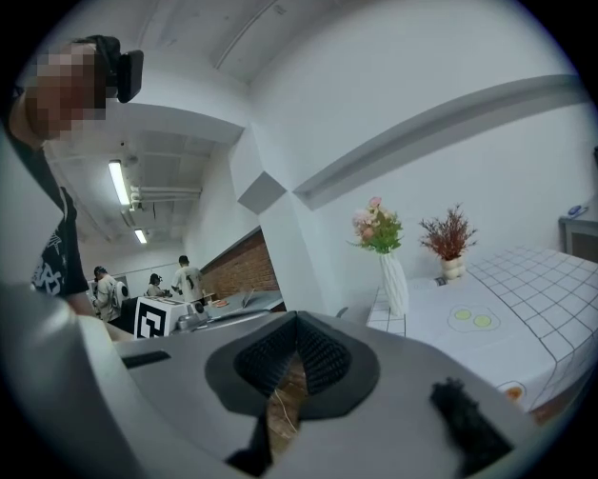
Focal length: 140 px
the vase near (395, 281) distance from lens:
0.37 meters
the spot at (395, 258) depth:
0.39 meters
